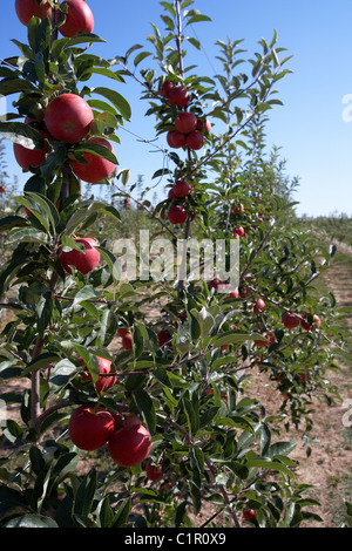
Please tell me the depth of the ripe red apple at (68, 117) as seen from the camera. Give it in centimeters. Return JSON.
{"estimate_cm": 66}
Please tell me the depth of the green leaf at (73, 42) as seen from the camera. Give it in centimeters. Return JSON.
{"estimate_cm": 70}
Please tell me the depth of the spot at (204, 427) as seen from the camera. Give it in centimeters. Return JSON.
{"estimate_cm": 75}
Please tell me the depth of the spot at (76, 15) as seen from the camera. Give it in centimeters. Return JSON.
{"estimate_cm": 74}
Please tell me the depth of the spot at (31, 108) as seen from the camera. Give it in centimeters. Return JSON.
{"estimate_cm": 70}
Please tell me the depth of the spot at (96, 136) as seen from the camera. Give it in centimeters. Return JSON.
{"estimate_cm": 72}
